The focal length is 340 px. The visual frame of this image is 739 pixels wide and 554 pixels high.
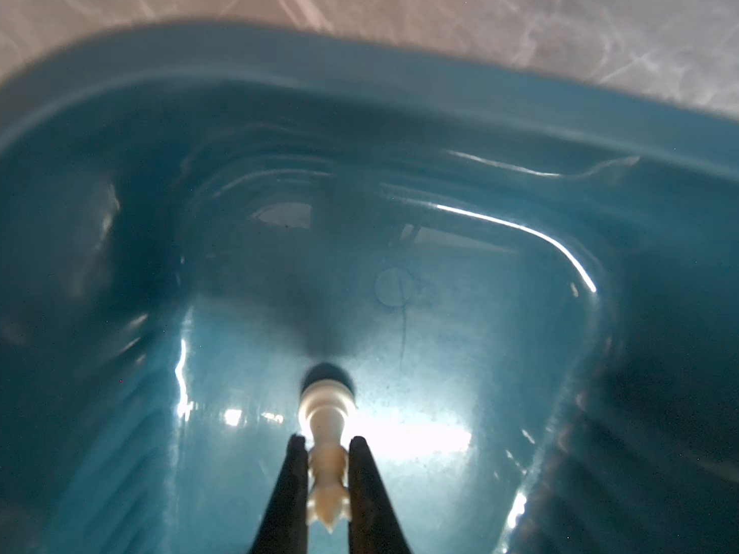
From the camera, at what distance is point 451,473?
0.432ft

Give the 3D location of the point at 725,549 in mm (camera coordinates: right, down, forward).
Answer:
(78, 56, 89)

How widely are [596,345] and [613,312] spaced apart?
12 millimetres

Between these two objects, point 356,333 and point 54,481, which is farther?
point 356,333

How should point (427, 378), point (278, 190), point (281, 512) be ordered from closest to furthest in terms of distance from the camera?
point (281, 512)
point (278, 190)
point (427, 378)

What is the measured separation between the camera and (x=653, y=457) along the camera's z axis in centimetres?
10.4

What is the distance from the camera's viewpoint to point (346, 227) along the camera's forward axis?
0.10 metres

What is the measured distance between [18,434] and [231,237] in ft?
0.20

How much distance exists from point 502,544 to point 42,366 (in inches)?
6.31

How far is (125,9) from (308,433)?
13.1cm

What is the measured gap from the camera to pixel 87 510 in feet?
0.29

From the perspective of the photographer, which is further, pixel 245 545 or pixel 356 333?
pixel 245 545

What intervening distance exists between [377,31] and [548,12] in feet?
0.15

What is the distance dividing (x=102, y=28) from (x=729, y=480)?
0.19m

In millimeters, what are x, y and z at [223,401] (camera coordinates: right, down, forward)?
(-52, 41, 117)

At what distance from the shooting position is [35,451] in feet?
0.21

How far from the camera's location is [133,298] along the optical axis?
85mm

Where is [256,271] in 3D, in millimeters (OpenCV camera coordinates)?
(-36, -2, 104)

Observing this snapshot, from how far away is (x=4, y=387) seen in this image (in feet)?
0.18

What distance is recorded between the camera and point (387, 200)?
10.0cm

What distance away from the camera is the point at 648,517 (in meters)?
0.10

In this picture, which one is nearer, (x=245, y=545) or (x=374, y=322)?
(x=374, y=322)

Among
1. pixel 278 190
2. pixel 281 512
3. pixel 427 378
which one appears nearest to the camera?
pixel 281 512
